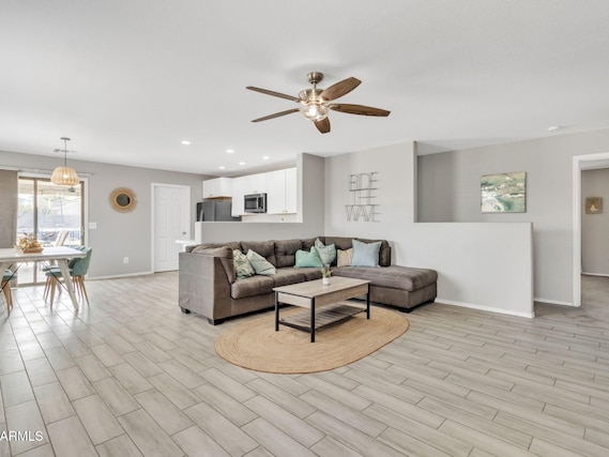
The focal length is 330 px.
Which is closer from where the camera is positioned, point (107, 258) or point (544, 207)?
point (544, 207)

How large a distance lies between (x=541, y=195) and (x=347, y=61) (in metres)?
3.93

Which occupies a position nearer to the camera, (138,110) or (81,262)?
(138,110)

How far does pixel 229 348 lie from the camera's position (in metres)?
3.10

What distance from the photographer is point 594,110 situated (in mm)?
3618

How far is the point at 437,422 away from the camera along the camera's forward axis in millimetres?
1962

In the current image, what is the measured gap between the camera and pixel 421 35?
2225 millimetres

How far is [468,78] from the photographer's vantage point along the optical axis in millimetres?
2880

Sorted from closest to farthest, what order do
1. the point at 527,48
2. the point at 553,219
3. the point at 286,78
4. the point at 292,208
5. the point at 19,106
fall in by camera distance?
1. the point at 527,48
2. the point at 286,78
3. the point at 19,106
4. the point at 553,219
5. the point at 292,208

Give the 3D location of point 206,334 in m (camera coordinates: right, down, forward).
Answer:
(-1.04, 1.12, 3.50)

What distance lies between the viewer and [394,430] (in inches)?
74.0

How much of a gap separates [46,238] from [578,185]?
894 cm

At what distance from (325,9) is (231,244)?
3.34 meters

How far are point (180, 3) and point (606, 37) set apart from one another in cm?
278

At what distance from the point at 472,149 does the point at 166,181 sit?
6519 mm

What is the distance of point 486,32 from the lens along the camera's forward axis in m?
2.18

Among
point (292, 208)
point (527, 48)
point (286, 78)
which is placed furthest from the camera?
point (292, 208)

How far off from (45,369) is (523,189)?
6087mm

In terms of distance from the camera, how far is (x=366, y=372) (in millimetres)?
2596

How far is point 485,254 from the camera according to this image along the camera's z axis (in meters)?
4.50

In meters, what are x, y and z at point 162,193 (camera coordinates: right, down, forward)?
(-3.36, -0.84, 7.84)

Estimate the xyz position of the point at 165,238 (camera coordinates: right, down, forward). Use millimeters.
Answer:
(-3298, 227, 7858)

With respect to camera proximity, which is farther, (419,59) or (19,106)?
(19,106)
